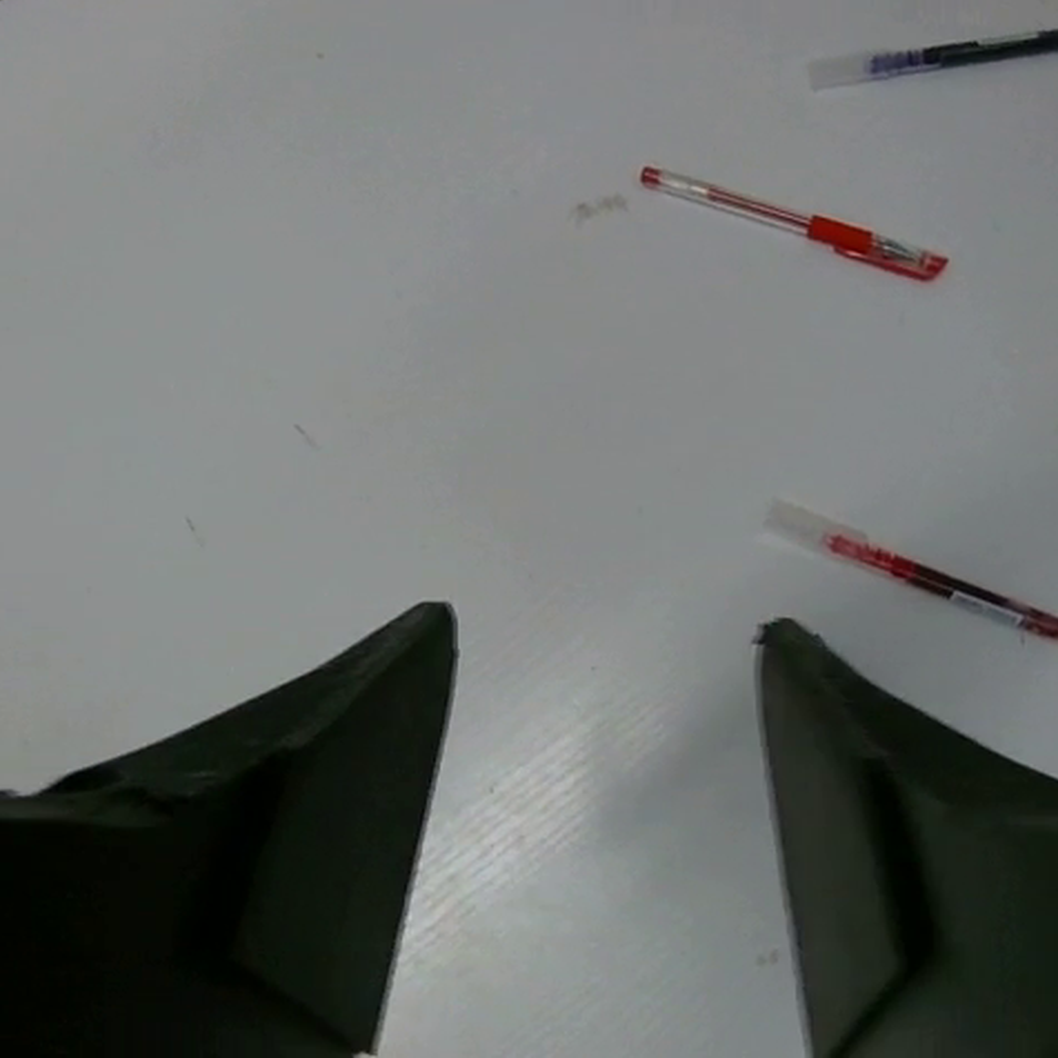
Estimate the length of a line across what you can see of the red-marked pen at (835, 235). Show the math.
Actual span ≈ 14.9 cm
Opposite edges: (641, 171), (940, 271)
Apparent span = √((940 - 641)² + (271 - 171)²) = 315 px
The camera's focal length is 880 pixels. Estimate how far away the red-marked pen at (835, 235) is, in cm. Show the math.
Depth = focal length × actual span / apparent span = 880 × 14.9 / 315 = 41.6 cm
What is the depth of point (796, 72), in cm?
43.2
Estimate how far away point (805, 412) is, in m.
0.39
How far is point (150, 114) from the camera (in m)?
0.44
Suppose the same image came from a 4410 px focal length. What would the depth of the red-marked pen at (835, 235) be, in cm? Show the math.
Depth = focal length × actual span / apparent span = 4410 × 14.9 / 315 = 208.6 cm
